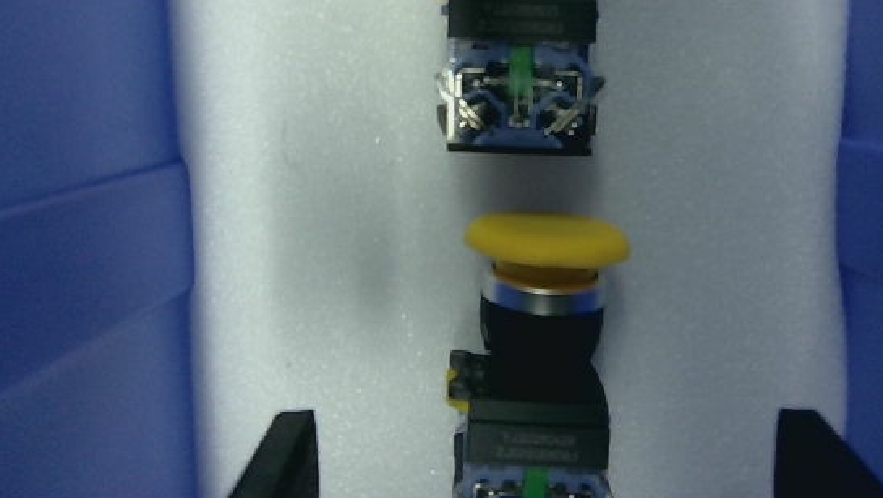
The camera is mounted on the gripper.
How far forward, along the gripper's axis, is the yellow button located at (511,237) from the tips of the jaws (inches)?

0.6

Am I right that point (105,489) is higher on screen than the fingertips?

Nope

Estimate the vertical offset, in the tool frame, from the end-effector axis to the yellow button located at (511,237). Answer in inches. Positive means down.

-1.5

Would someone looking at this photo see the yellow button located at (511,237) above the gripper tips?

Yep

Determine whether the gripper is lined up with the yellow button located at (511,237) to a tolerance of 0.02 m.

Nope

